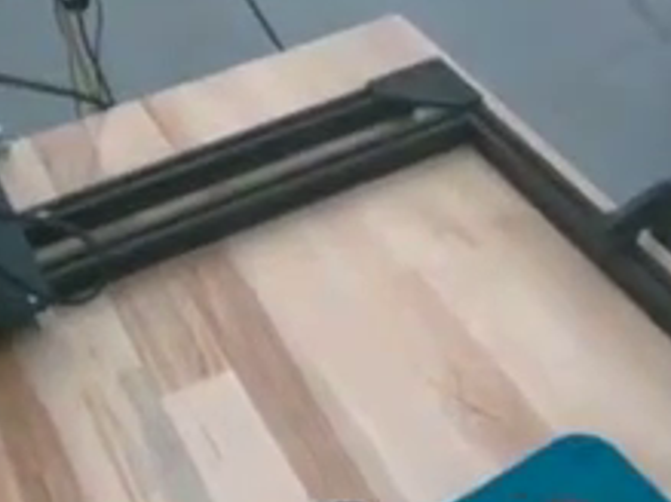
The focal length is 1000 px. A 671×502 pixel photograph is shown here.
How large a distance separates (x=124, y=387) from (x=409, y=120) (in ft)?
0.912

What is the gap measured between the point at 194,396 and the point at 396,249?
0.162m

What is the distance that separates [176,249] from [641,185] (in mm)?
1551

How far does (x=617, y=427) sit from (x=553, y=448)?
101mm

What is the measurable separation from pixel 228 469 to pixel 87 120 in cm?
34.3

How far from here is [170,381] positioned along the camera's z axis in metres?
0.564

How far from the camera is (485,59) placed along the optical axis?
237.5 centimetres

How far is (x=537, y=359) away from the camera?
1.823 ft

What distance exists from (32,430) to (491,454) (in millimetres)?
252

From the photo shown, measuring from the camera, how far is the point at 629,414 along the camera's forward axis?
1.711 ft

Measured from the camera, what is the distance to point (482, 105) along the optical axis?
2.312ft

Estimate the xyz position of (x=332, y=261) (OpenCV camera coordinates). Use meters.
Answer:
(-0.002, 0.008, 0.628)

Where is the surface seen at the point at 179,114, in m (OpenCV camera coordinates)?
(-0.115, -0.098, 0.752)

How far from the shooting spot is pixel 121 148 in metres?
0.725

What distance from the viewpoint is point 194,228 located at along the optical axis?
0.640 meters

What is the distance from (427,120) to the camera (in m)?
0.700

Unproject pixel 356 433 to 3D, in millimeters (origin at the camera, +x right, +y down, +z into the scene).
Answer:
(12, 99, 526)

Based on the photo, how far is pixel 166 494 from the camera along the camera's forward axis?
19.93 inches
